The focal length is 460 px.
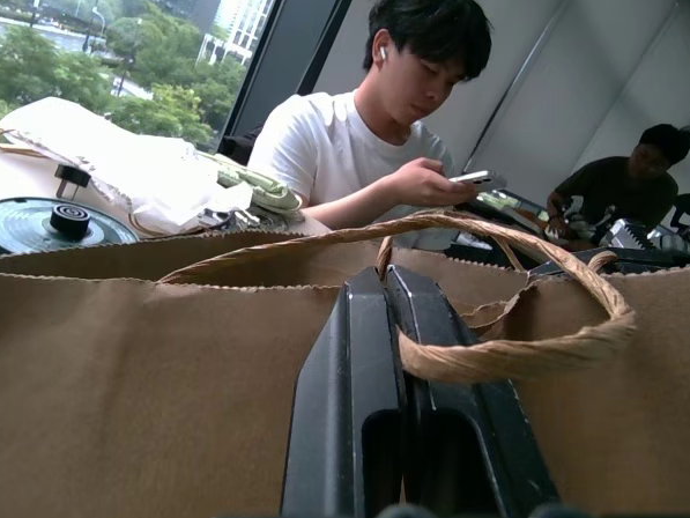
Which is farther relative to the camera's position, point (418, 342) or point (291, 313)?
point (291, 313)

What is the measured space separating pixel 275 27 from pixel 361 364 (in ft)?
3.86

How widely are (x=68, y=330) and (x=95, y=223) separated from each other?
1.098 ft

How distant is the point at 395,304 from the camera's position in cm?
8.0

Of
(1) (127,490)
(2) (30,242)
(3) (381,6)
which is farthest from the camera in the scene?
(3) (381,6)

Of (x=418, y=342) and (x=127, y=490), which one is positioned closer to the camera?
(x=418, y=342)

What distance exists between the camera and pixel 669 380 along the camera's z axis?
86 millimetres

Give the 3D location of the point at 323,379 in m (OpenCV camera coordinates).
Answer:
(-0.003, 0.017, 0.065)

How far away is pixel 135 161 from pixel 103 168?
4.1 centimetres

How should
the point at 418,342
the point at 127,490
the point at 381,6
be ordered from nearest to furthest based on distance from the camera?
1. the point at 418,342
2. the point at 127,490
3. the point at 381,6

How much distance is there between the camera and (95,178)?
46.0cm

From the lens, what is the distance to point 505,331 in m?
0.10

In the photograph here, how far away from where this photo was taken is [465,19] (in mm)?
755

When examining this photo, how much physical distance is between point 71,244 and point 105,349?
0.30 meters

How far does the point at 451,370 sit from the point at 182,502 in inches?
2.36

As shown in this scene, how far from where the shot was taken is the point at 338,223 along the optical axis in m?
0.85

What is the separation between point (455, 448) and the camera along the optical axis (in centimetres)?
6.0

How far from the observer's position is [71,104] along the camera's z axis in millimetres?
541

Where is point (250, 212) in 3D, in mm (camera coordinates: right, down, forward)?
(-135, -66, 653)

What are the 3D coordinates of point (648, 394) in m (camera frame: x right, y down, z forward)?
(0.058, 0.026, 0.086)

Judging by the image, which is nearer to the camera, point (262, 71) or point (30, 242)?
point (30, 242)

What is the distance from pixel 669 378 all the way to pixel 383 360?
61 mm

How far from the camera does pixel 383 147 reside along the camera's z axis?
37.16 inches
